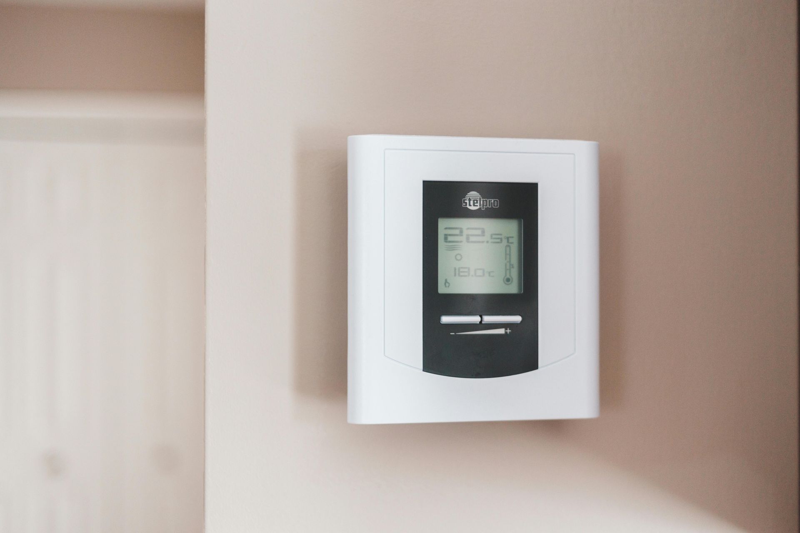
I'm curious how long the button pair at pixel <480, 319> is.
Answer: Around 1.4 inches.
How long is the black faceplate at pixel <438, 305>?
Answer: Around 3.4 inches.
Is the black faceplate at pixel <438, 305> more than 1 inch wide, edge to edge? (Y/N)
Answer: Y.
